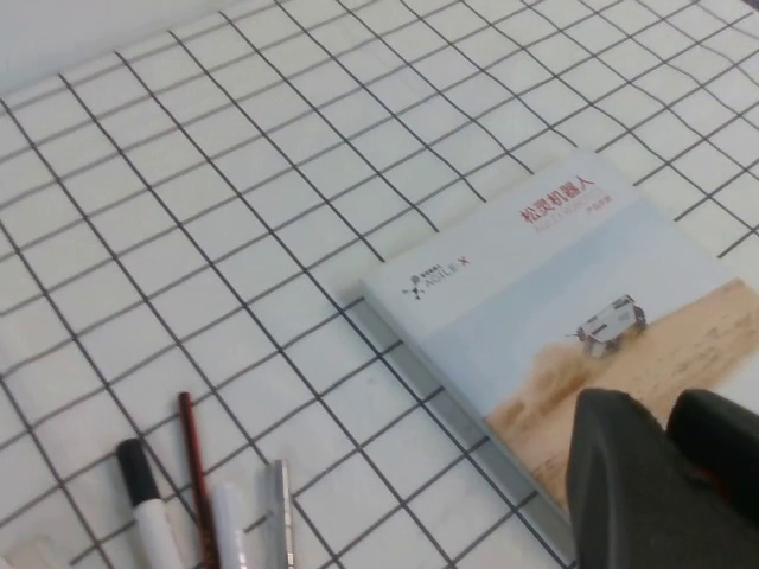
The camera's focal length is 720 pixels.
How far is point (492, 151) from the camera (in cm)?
54.3
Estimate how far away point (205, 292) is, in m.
0.461
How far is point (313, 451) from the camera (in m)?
0.409
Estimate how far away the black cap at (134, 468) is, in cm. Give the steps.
Actual size ≈ 3.6 cm
Edges: (125, 440), (146, 500)
Size in the image = √((146 - 125)² + (500 - 440)²) = 64 px
Distance = focal length × actual size / size in the image = 720 × 3.6 / 64 = 40.5 cm
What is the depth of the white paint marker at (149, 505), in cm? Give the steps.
Actual size ≈ 1.4 cm
Edges: (134, 511), (161, 502)
Size in the image = √((161 - 134)² + (511 - 502)²) = 28 px
Distance = focal length × actual size / size in the image = 720 × 1.4 / 28 = 36.0 cm
